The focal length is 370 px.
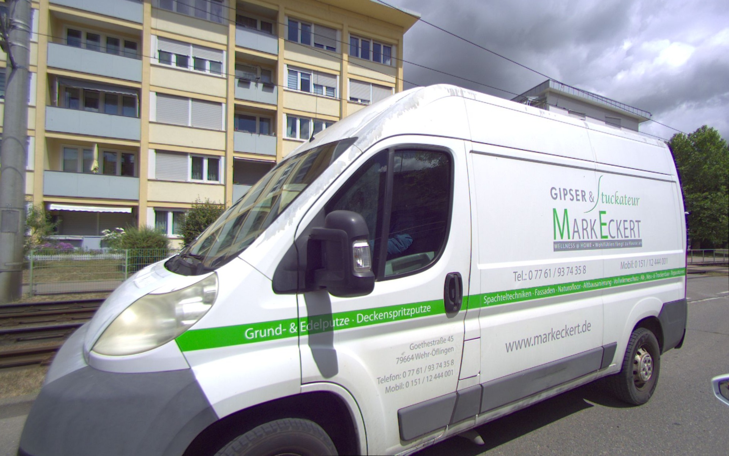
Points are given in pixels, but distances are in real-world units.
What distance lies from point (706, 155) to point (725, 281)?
36.7 meters

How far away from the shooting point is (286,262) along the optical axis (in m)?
2.63

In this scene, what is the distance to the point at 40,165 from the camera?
15.6 metres

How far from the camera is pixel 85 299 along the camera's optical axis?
28.4 feet

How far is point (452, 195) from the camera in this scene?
225cm

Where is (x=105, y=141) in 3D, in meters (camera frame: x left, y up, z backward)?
(12.32, 4.05, -17.60)

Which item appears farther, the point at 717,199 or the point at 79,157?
the point at 717,199

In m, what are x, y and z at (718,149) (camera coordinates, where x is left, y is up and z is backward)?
(-35.67, 7.92, -37.96)

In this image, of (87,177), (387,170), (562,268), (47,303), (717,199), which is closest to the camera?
(562,268)

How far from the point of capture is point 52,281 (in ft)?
36.0

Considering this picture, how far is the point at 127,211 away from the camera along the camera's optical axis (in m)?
17.9

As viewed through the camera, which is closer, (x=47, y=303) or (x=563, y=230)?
(x=563, y=230)

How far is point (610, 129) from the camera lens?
11.0 ft

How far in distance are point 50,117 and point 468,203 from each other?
64.5ft

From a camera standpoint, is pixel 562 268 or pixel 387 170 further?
pixel 387 170

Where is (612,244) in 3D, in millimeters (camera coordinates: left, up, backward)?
(-2025, -109, -3092)

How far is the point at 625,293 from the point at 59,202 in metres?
19.8

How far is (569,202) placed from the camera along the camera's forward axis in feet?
9.24

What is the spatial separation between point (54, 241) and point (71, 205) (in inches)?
94.7

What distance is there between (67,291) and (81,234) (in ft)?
27.2

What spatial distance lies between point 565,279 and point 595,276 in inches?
17.5

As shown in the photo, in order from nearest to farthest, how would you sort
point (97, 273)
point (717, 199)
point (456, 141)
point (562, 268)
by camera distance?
point (456, 141)
point (562, 268)
point (97, 273)
point (717, 199)

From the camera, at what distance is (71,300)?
847cm
